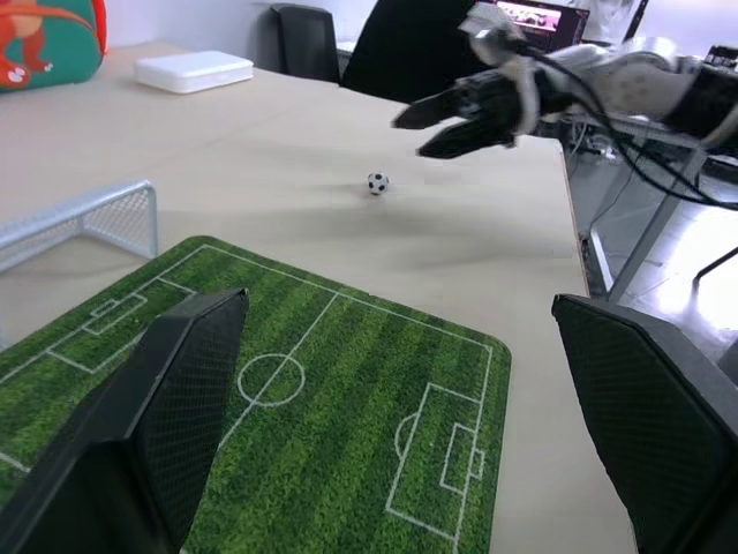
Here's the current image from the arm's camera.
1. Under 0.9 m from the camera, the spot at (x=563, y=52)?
Yep
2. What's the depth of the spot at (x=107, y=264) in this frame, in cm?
Estimated at 28.6 cm.
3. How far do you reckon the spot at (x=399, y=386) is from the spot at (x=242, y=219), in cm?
It comes to 20.4 cm.
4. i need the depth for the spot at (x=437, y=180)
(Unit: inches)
Estimated at 19.9 in.
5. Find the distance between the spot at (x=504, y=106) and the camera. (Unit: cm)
Roughly 37.9 cm from the viewpoint.
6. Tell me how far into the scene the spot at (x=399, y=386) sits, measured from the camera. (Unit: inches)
Approximately 9.3 in.
